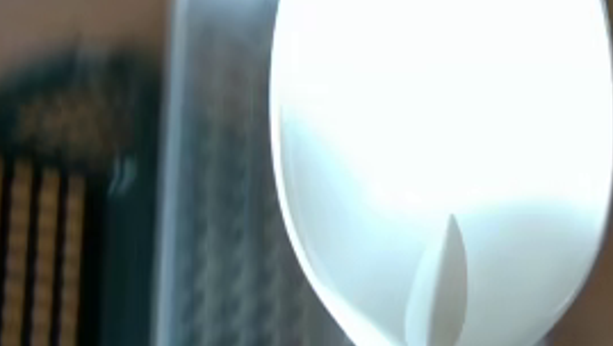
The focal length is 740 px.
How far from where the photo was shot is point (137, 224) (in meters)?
0.402

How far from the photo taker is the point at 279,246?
0.320 m

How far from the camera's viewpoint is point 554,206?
0.295 feet

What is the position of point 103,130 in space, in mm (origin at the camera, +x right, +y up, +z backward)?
(-98, 20, -388)

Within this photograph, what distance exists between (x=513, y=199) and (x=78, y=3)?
44.5 cm

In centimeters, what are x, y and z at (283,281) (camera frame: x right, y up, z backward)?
(-0.8, -4.6, -31.8)

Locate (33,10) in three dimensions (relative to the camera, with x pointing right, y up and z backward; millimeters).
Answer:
(-173, 104, -516)

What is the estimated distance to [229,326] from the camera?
11.45 inches

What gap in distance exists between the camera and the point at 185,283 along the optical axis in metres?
0.277

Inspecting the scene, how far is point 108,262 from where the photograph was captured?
0.405 meters

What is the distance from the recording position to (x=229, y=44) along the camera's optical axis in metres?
0.307

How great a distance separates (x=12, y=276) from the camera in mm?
365

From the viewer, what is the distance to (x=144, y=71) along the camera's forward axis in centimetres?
33.7
